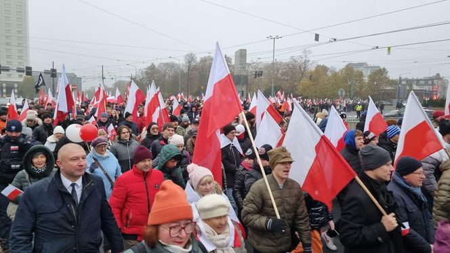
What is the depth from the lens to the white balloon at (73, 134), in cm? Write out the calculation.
Edges: (74, 123), (74, 142)
True span across the line of sight ≈ 28.6 cm
Apparent span = 142 − 123 = 19 px
Focal length ≈ 370 px
Depth = focal length × true span / apparent span = 370 × 28.6 / 19 = 556.9 cm
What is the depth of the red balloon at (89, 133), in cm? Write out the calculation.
Edges: (88, 123), (88, 142)
True span across the line of sight ≈ 27.2 cm
Apparent span = 142 − 123 = 19 px
Depth = focal length × true span / apparent span = 370 × 27.2 / 19 = 529.7 cm
